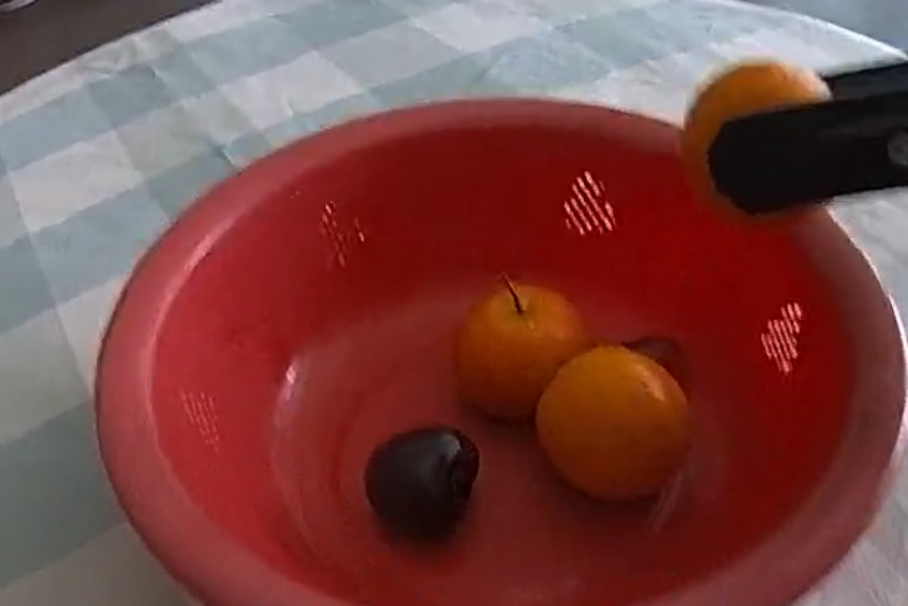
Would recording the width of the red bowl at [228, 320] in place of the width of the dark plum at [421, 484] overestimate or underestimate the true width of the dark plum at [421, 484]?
overestimate
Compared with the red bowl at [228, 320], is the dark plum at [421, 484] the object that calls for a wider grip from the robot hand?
no
